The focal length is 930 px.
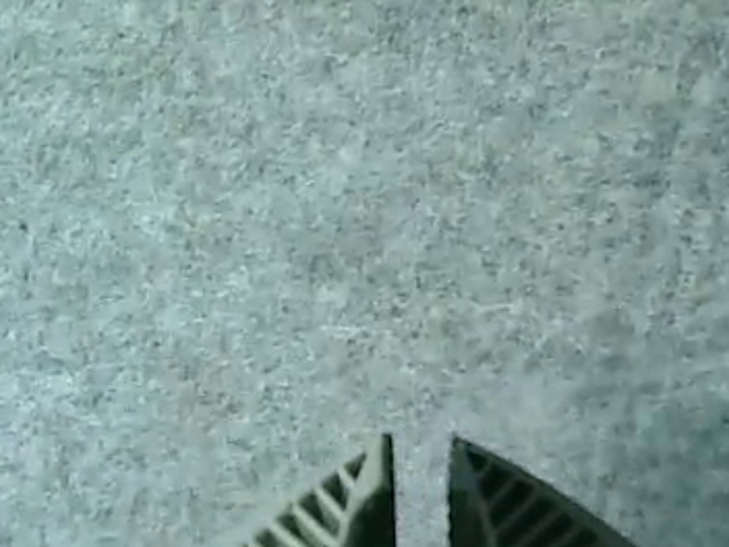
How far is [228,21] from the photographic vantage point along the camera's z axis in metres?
0.227

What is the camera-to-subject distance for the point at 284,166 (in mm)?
209

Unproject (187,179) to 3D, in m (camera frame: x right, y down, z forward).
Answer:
(-0.040, -0.021, 0.219)

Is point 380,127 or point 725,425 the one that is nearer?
point 725,425

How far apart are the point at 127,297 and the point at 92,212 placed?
0.025m

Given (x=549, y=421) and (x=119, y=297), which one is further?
(x=119, y=297)

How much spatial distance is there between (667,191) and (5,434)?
15.3 cm

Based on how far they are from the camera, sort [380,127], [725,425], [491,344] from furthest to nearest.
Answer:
1. [380,127]
2. [491,344]
3. [725,425]

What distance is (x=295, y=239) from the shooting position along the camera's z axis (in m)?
0.203

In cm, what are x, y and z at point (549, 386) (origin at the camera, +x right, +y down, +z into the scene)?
(3.4, 2.1, 17.1)

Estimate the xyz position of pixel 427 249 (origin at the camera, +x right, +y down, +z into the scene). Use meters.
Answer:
(0.013, -0.005, 0.189)

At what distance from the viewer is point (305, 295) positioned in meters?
0.197

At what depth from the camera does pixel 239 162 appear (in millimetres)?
214

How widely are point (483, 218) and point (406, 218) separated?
1.7cm

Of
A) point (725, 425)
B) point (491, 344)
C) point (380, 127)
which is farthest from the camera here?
point (380, 127)

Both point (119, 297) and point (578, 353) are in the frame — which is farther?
point (119, 297)

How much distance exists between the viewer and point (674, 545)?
15.4 cm

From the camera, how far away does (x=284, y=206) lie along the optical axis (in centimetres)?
20.6

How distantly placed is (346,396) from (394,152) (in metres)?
0.053

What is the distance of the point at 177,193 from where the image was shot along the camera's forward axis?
219 mm

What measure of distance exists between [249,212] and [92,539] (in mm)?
76

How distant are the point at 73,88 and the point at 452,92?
0.326 ft

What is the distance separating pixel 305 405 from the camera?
190mm
